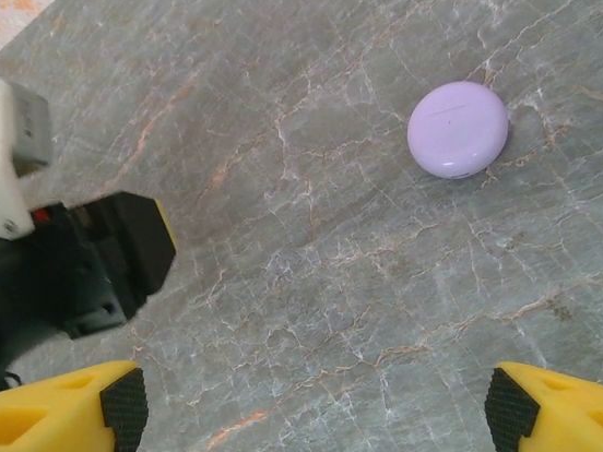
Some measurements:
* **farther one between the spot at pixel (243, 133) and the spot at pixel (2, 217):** spot at pixel (243, 133)
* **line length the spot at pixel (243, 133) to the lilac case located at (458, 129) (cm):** 17
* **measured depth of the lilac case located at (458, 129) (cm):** 20
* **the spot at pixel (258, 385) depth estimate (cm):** 27
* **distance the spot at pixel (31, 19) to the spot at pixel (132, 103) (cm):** 33
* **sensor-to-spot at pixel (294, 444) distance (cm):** 25
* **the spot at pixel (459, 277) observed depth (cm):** 21
